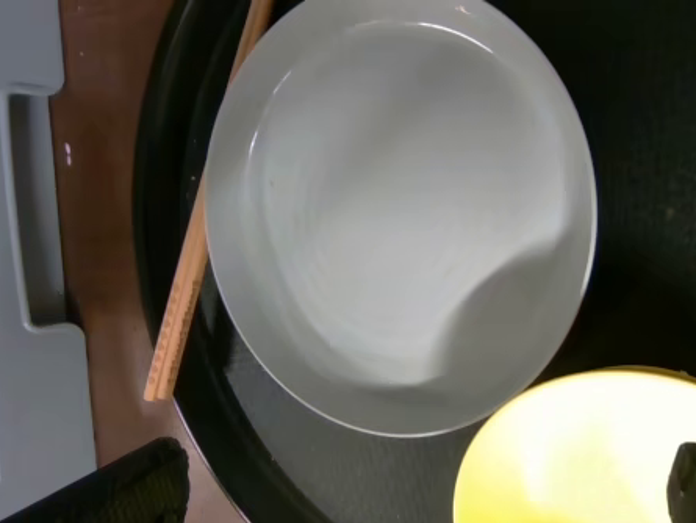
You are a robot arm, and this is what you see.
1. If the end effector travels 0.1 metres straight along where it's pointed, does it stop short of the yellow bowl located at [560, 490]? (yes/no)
no
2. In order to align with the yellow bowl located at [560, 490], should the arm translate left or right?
right
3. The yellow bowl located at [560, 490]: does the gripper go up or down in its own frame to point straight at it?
down
